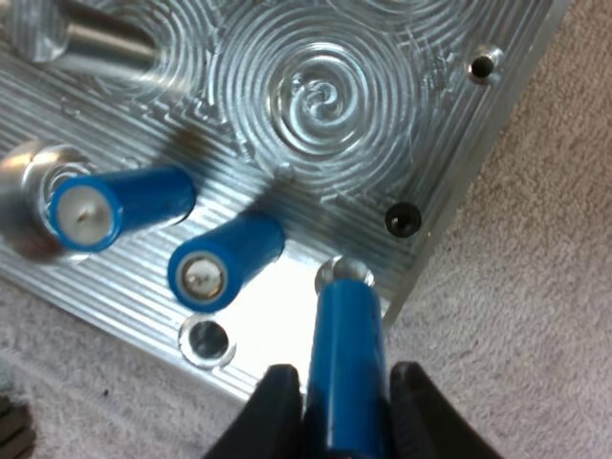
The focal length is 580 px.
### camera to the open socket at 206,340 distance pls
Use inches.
7.4 inches

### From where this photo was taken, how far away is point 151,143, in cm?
17.8 centimetres

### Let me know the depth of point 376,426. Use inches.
4.0 inches

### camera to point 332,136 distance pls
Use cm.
17.0 centimetres

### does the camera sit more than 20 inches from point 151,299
nope

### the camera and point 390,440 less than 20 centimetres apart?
yep

